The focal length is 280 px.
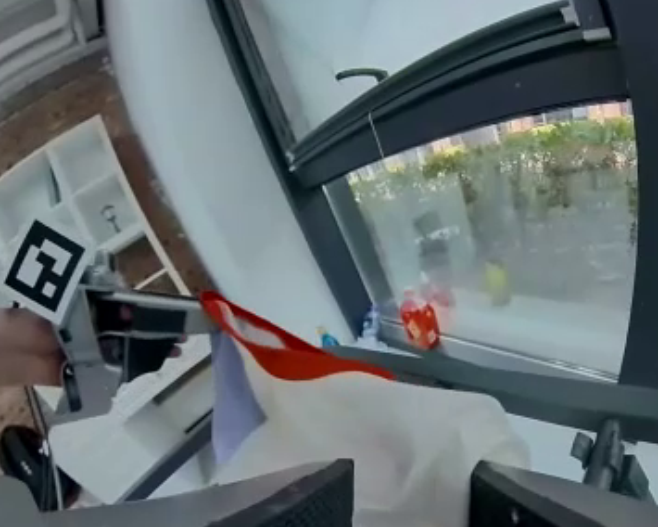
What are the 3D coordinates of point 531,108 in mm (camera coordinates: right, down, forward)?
(267, -240, 323)

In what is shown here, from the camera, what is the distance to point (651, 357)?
225mm

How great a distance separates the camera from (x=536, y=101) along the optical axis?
1.016 ft

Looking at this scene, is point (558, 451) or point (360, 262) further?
point (360, 262)

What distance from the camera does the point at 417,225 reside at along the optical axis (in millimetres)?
701

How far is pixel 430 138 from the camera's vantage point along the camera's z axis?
0.49 meters

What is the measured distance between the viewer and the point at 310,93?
2.439 feet

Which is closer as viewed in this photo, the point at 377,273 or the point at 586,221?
the point at 586,221

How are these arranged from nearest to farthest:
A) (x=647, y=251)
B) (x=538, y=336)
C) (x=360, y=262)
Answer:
(x=647, y=251) → (x=538, y=336) → (x=360, y=262)

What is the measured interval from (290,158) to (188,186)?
309 millimetres

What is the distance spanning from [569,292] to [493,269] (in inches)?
6.93

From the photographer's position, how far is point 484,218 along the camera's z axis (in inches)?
20.74

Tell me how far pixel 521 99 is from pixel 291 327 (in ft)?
2.94

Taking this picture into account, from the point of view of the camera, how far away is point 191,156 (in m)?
0.82

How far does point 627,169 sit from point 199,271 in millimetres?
1985

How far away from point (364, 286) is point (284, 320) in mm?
321

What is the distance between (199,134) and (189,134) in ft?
0.09

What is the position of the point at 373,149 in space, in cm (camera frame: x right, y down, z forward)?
(8.9, -25.4, 61.8)

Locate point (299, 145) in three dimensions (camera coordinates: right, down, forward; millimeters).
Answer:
(-91, -333, 814)

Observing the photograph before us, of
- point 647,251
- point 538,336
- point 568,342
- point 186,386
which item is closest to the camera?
point 647,251

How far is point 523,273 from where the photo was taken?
49.7 cm

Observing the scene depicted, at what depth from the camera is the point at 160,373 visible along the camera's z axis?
114.0 centimetres
